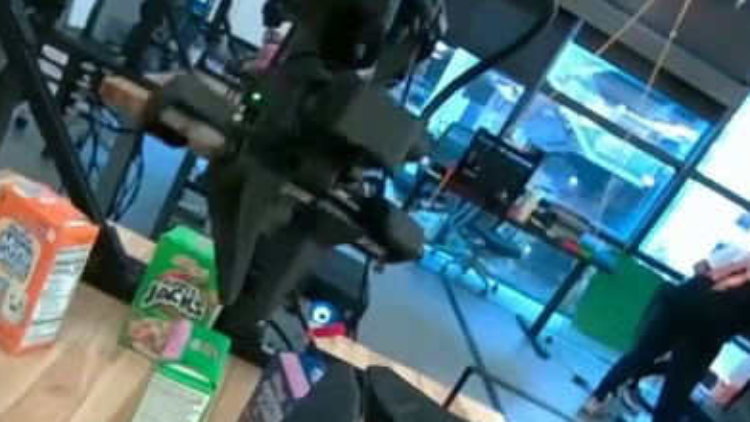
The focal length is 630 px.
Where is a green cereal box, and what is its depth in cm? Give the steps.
Location: (177, 294)
Edge pixels: (153, 356), (204, 238)
Size in the image = sqrt((204 - 153)^2 + (356 - 238)^2) = 129 px
True size ≈ 12.5 cm
Depth = focal length * true size / size in the image = 630 * 12.5 / 129 = 61.0 cm
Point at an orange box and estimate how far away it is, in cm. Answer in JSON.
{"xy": [41, 233], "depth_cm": 48.2}
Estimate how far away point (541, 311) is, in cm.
463.0
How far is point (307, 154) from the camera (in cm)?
34.9
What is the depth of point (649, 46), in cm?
415.9
